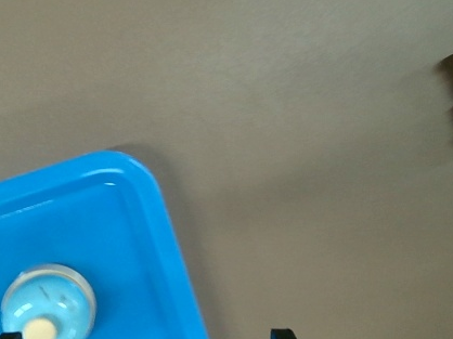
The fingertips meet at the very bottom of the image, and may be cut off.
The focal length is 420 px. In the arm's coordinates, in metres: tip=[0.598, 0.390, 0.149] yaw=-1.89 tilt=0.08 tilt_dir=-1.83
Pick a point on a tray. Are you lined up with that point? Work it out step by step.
Tray: pixel (152, 238)
Spot straight below the gripper: (142, 245)
Offset right in the image ≈ 0.006 m
Offset up in the image ≈ 0.009 m
Image right, in the arm's axes = (cos(yaw), sin(yaw)) = (cos(-1.89), sin(-1.89)) = (-0.314, -0.949)
Image up, in the arm's axes = (-sin(yaw), cos(yaw)) = (0.949, -0.314)
Move = offset right × image right + offset up × image up = 0.006 × (-0.314, -0.949) + 0.009 × (0.949, -0.314) = (0.007, -0.009) m
New position = tip + move = (0.598, 0.390) + (0.007, -0.009) = (0.605, 0.381) m
Length of the move = √(0.007² + (-0.009)²) = 0.011 m
Lined up (within 0.02 m)? 0.011 < 0.02, so yes
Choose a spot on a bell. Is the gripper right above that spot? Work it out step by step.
Bell: pixel (48, 310)
Spot straight below the gripper: (142, 245)
Offset right in the image ≈ -0.063 m
Offset up in the image ≈ -0.035 m
Image right, in the arm's axes = (cos(yaw), sin(yaw)) = (cos(-1.89), sin(-1.89)) = (-0.314, -0.949)
Image up, in the arm's axes = (-sin(yaw), cos(yaw)) = (0.949, -0.314)
Move = offset right × image right + offset up × image up = -0.063 × (-0.314, -0.949) + (-0.035) × (0.949, -0.314) = (-0.013, 0.071) m
New position = tip + move = (0.598, 0.390) + (-0.013, 0.071) = (0.585, 0.461) m
Length of the move = √((-0.013)² + 0.071²) = 0.072 m
Lined up (within 0.02 m)? 0.072 ≥ 0.02, so no
